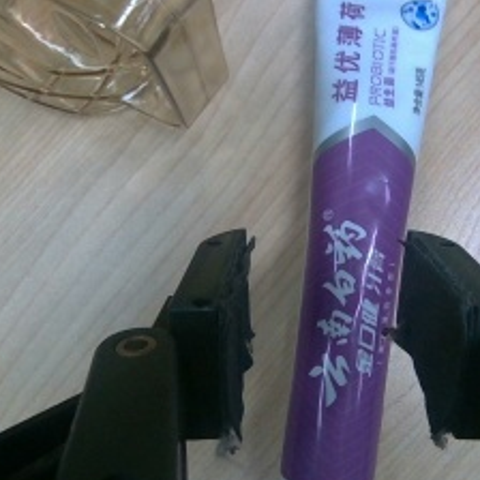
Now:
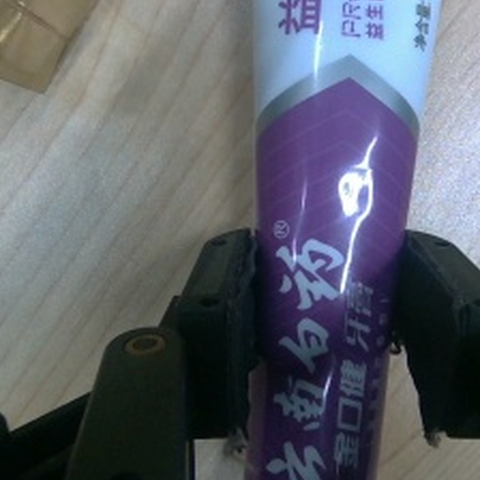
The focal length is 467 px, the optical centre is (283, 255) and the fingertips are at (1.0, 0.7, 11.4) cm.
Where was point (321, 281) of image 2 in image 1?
[352, 247]
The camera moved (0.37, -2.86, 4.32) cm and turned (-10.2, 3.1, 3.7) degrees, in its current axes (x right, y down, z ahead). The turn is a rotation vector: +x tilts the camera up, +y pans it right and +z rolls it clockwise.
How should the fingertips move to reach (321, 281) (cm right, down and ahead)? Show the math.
Match in image 1: (352, 247)
Lens distortion: small
With the camera's turn undone = (352, 247) rotated by (10.2, -3.1, -3.7) degrees = (324, 159)
Disparity in y = 159 - 281 = -122 px
Pixels from centre = 159 - 255 = -96 px
Depth = (focal length · move down - pixels from centre · move ahead) / disparity = (467 · (-2.86) - (-96) · 4.32) / (-122) = (-1335.62 - (-414.72)) / (-122) = -920.9 / (-122) = 7.5 cm
Right of the camera = (x - centre x) · depth / focal length = (321 - 283) · 7.5 / 467 = 0.6 cm
Down from the camera = (y - centre y) · depth / focal length = (281 - 255) · 7.5 / 467 = 0.4 cm
Offset = (right, down, depth) - fingertips = (0.6, 0.4, 7.5) - (1.0, 0.7, 11.4) = (-0.4, -0.3, -3.9) cm
Would the fingertips close on that exact spot? maybe
